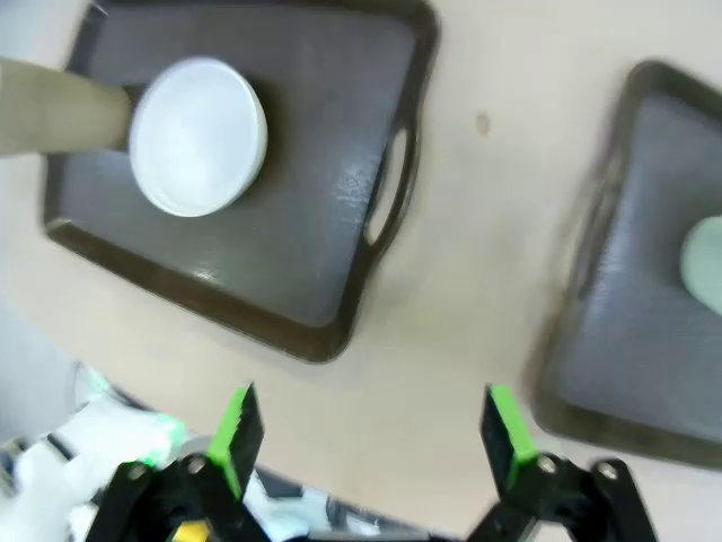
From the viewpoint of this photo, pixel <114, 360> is 41.1 centimetres away.
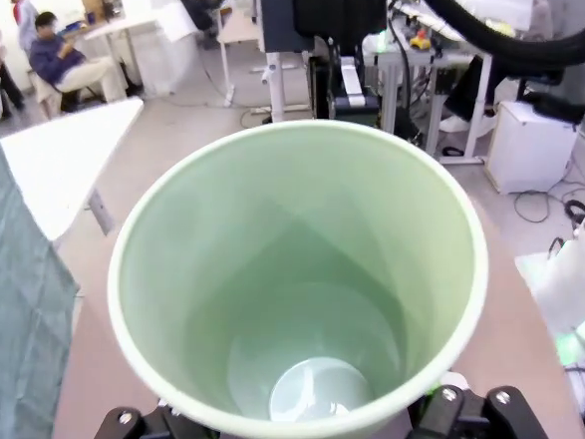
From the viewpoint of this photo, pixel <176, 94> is 329.4 centimetres away.
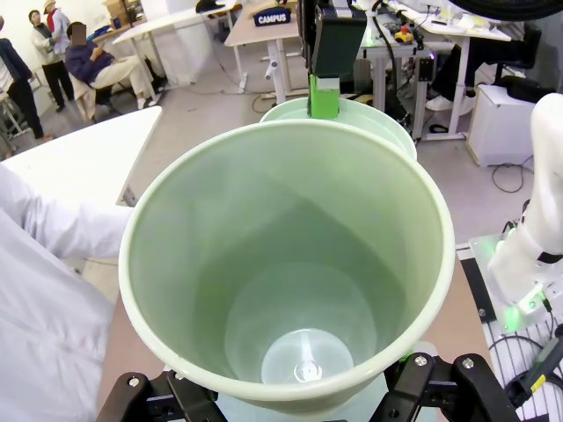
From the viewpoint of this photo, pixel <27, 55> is 315.2 centimetres away.
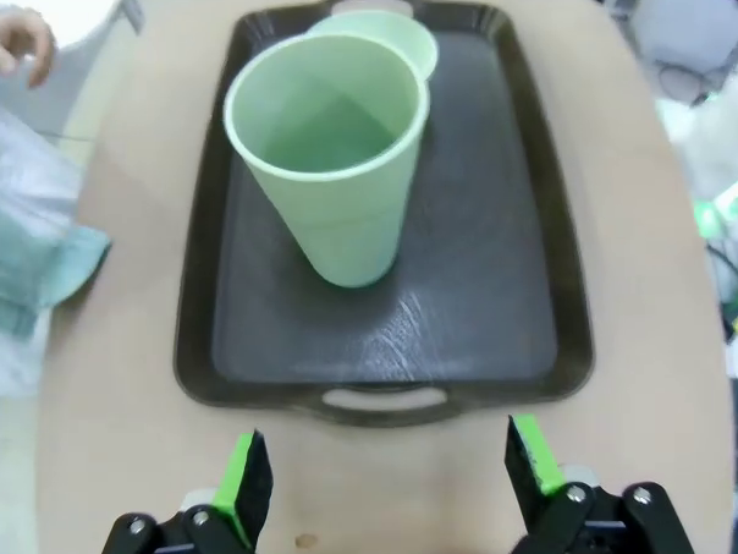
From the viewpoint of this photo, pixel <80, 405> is 29.4 centimetres away.
